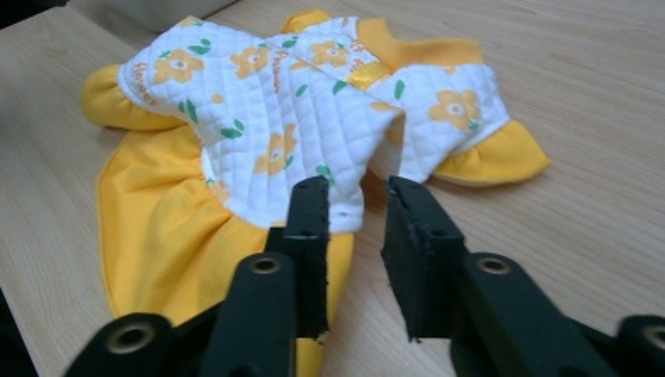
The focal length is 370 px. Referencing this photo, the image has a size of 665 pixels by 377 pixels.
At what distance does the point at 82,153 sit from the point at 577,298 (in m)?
0.313

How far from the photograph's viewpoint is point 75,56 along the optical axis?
362 mm

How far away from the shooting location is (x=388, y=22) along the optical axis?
0.331 metres

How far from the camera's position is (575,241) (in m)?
0.178

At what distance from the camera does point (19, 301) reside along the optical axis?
0.191 m

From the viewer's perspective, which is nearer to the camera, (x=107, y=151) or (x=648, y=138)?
(x=648, y=138)

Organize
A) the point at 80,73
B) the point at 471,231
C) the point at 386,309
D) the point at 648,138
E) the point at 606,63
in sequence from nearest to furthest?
the point at 386,309 < the point at 471,231 < the point at 648,138 < the point at 606,63 < the point at 80,73

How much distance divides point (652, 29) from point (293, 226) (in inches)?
13.47

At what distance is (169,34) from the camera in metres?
0.239

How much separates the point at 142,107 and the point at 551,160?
24.8 cm

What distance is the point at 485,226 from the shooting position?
0.622 feet

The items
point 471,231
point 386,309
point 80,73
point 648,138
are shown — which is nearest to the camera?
point 386,309

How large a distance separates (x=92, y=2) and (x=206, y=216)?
0.442m

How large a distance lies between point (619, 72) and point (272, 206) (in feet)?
0.826

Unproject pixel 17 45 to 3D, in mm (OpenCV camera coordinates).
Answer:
(-349, -160, 397)

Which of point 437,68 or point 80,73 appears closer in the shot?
point 437,68

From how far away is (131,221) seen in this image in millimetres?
205

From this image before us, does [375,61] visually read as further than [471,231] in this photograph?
Yes

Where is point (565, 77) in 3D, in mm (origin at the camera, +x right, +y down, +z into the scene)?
(160, -77, 256)

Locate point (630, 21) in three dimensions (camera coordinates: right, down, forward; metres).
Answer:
(0.231, -0.131, 0.289)

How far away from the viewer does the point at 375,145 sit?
0.167 meters

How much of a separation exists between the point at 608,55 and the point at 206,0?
0.353 meters

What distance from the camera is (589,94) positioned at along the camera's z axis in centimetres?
24.2
